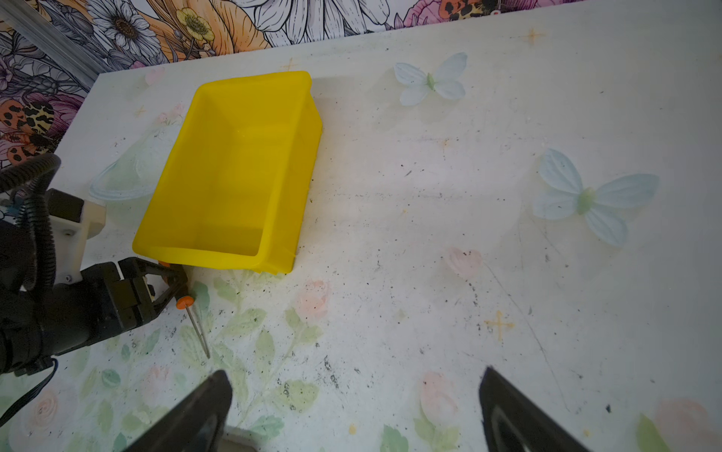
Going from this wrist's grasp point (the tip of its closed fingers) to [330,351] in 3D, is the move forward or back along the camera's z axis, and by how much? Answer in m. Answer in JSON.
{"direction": "forward", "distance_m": 0.184}

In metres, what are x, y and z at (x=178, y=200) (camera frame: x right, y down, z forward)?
(-0.235, -0.046, 0.338)

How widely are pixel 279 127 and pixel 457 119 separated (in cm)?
26.4

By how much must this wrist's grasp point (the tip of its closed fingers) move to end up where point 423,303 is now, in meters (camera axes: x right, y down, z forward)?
(0.075, 0.016, 0.178)

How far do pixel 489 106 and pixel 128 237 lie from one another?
0.571 metres

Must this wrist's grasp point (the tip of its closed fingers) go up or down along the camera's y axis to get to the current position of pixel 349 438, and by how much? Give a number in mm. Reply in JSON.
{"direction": "down", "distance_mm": 134}

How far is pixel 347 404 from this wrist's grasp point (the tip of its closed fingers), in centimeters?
19.7

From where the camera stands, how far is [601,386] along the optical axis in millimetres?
218

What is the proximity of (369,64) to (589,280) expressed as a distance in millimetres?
396

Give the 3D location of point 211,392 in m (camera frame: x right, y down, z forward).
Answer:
(-0.047, 0.047, 0.083)

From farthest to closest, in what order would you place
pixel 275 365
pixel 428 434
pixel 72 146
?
pixel 72 146, pixel 275 365, pixel 428 434

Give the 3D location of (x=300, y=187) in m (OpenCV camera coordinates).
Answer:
(-0.070, -0.059, 0.324)

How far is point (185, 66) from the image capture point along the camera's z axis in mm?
530

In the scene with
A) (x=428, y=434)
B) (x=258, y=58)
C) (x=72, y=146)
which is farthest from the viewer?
(x=72, y=146)

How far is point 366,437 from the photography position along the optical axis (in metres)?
0.246

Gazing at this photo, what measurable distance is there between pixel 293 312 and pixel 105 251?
354 mm

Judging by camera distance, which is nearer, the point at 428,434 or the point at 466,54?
the point at 428,434

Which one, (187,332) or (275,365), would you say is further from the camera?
(187,332)

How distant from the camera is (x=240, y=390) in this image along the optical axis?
28.8 centimetres

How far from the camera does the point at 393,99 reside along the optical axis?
37.3 centimetres

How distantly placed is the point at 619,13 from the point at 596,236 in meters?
0.300

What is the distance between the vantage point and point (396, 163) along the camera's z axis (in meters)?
0.337

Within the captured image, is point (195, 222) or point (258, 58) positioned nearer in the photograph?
point (195, 222)

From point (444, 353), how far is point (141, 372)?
1.228 ft

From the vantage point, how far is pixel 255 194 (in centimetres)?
36.9

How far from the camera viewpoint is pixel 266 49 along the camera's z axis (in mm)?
484

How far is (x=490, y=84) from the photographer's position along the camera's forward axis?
1.123 ft
